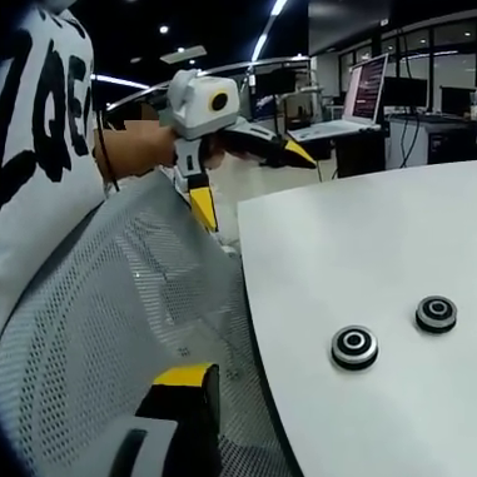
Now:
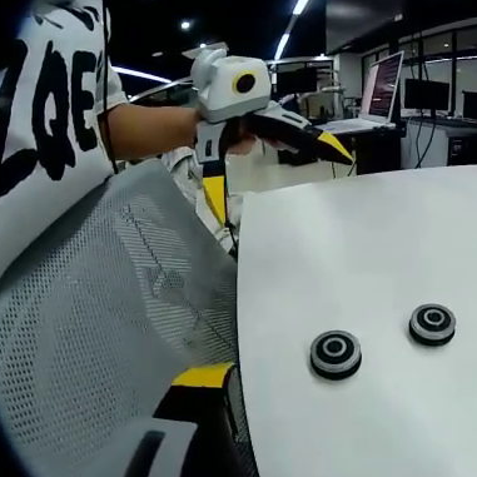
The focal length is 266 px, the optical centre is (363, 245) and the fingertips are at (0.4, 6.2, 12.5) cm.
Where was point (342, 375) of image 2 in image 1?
[362, 365]
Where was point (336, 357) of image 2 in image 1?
[356, 349]
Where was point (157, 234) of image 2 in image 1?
[161, 247]
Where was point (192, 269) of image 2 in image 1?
[198, 278]
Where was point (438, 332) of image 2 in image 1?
[442, 320]
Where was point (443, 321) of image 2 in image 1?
[446, 310]
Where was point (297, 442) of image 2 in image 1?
[329, 431]
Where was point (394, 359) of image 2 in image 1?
[405, 348]
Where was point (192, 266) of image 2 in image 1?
[197, 275]
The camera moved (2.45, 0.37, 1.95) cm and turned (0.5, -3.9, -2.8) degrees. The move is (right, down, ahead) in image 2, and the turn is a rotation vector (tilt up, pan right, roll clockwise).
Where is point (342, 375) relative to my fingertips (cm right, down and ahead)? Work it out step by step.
In image 1: (362, 365)
Lens distortion: noticeable, but triangulation still works here
Without the rotation = (362, 365) rotated by (-0.5, 3.9, 2.8) degrees = (374, 368)
Disparity in x = 374 - 342 = 32 px
Pixels from centre = 374 - 363 = 11 px
Depth = (focal length * move right - pixels from centre * move ahead) / disparity = (266 * 2.45 - 11 * 1.95) / 32 = (651.7 - 21.45) / 32 = 630.25 / 32 = 19.7 cm
Right of the camera: about -1.7 cm
Down from the camera: about 10.5 cm
From the fingertips = (right, down, depth) - fingertips = (-1.7, 10.5, 19.7) - (0.4, 6.2, 12.5) = (-2.1, 4.3, 7.2) cm
Would closing now pinch that exact spot? no
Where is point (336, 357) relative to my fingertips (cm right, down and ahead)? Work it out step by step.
In image 1: (356, 349)
Lens distortion: small
Without the rotation = (356, 349) rotated by (-0.5, 3.9, 2.8) degrees = (369, 352)
Disparity in x = 369 - 336 = 33 px
Pixels from centre = 369 - 363 = 6 px
Depth = (focal length * move right - pixels from centre * move ahead) / disparity = (266 * 2.45 - 6 * 1.95) / 33 = (651.7 - 11.7) / 33 = 640 / 33 = 19.4 cm
Right of the camera: about -2.1 cm
Down from the camera: about 8.8 cm
From the fingertips = (right, down, depth) - fingertips = (-2.1, 8.8, 19.4) - (0.4, 6.2, 12.5) = (-2.5, 2.6, 6.9) cm
Would closing now pinch that exact spot? no
